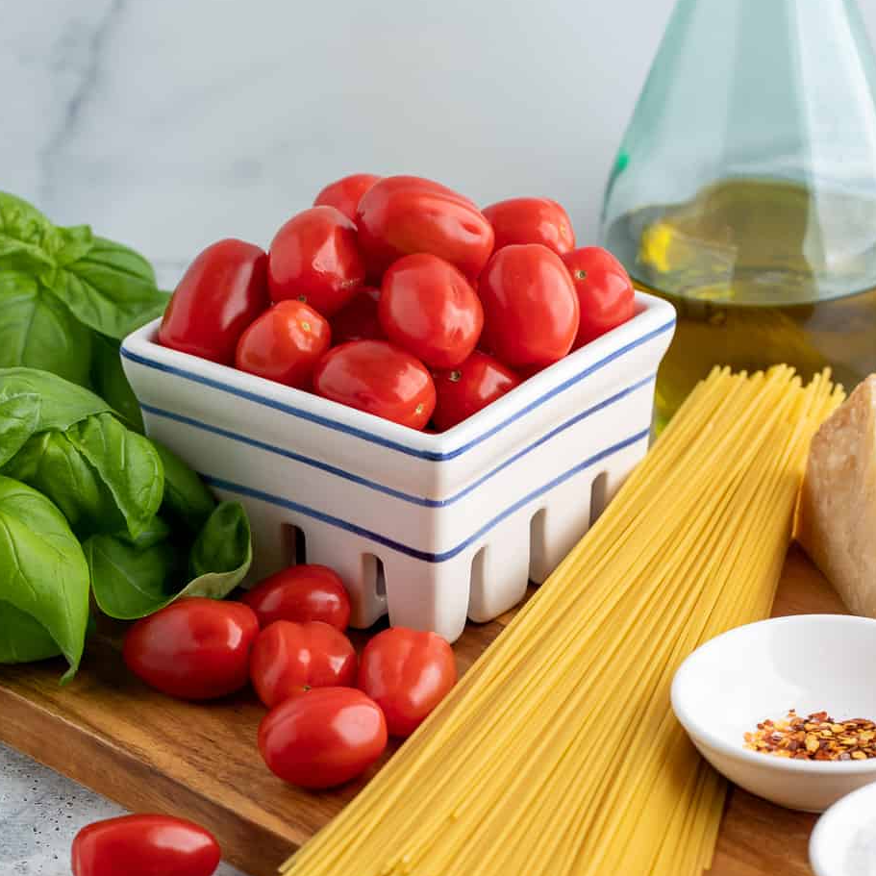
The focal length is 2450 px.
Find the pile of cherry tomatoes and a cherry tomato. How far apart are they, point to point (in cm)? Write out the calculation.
Pile of cherry tomatoes: at (401, 299), depth ≈ 64.7 cm
Cherry tomato: at (141, 861), depth ≈ 58.4 cm
Gap in the image plane ≈ 15.0 cm
Depth gap = 64.7 - 58.4 = 6.3 cm
Total distance = sqrt(gap in the image plane^2 + depth gap^2) = sqrt(15.0^2 + 6.3^2) = 16.3 cm
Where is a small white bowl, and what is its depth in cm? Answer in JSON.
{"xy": [832, 688], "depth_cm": 63.1}
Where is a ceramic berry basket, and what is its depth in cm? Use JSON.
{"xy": [416, 480], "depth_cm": 64.0}
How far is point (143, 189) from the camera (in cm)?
100.3
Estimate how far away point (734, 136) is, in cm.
79.0
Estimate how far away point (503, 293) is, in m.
0.661
